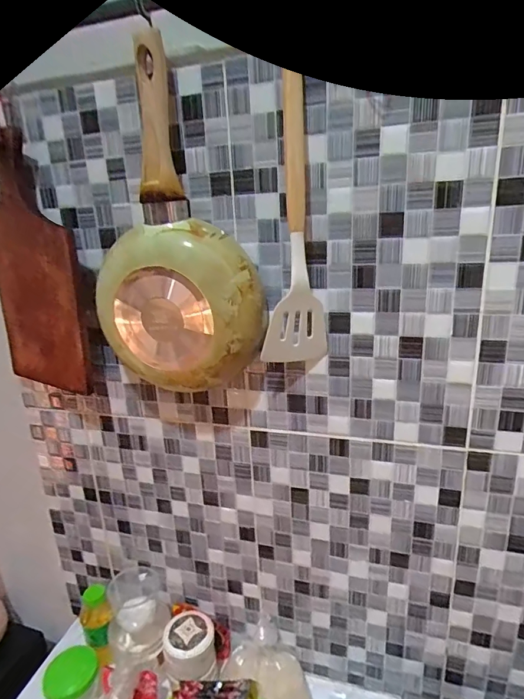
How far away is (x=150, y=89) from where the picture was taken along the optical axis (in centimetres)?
40.1

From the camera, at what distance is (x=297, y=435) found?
515mm

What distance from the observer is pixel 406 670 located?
0.575m

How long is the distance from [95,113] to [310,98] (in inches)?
9.14

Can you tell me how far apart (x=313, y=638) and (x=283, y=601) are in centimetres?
6.9

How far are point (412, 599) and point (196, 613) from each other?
30.8 centimetres

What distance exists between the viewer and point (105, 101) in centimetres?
45.0

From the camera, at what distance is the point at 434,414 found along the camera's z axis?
1.503 ft

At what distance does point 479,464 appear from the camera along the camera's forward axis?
1.516ft

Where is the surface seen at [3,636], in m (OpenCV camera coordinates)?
(-0.447, 0.497, 0.737)

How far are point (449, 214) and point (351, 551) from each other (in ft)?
1.363

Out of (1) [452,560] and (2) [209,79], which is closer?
(2) [209,79]

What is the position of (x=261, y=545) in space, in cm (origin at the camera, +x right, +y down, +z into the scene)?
(0.0, 26.9, 58.4)

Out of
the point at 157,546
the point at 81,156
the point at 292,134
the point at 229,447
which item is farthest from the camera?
the point at 157,546

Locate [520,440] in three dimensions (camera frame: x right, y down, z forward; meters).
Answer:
(0.267, 0.094, 0.440)

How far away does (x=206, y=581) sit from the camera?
2.082 ft

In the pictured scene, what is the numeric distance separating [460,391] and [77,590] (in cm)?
69.1

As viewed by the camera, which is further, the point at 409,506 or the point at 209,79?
the point at 409,506

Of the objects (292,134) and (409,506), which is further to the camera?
(409,506)

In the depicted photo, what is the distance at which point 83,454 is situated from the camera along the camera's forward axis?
63.6 centimetres

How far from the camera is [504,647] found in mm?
520

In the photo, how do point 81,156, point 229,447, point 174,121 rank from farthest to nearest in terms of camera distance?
1. point 229,447
2. point 81,156
3. point 174,121

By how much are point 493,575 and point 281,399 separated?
0.320 m
